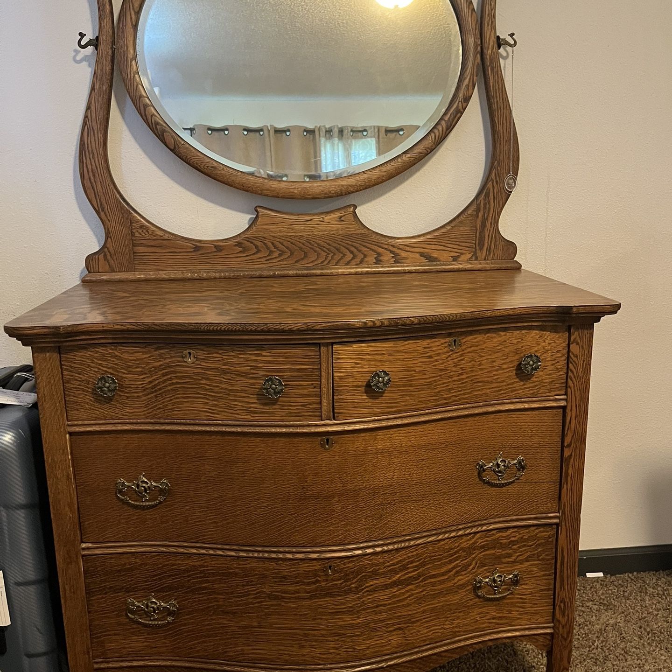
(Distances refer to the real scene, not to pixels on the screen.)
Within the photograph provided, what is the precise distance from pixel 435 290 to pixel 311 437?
0.45 m

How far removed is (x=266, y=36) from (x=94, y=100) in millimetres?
449

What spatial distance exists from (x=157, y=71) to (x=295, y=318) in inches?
32.2

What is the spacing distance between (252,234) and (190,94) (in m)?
0.37

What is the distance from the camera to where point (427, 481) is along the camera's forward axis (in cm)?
130

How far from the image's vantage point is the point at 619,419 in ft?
6.59

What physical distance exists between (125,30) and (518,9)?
100 cm

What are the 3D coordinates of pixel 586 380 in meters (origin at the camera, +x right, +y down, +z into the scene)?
(0.52, 0.09, 1.33)

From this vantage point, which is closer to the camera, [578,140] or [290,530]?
[290,530]

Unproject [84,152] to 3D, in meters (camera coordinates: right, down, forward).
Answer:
(-0.62, -0.46, 1.59)

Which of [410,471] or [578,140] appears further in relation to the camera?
[578,140]

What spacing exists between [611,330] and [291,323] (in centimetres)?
120

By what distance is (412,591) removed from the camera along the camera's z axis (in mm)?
1343

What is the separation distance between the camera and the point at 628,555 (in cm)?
209

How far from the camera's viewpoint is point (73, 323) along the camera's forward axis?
1.17 meters

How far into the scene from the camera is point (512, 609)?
144 cm

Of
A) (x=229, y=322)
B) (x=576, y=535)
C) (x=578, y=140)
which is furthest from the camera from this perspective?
(x=578, y=140)

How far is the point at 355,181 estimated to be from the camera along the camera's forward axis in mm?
1657

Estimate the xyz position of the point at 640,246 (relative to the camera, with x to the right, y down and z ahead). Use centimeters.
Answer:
(89, -26, 188)

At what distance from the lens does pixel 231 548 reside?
130cm

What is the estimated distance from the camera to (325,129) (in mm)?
1638

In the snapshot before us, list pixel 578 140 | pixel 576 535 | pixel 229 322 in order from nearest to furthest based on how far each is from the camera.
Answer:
pixel 229 322 → pixel 576 535 → pixel 578 140

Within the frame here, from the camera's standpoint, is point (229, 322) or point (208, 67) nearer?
point (229, 322)
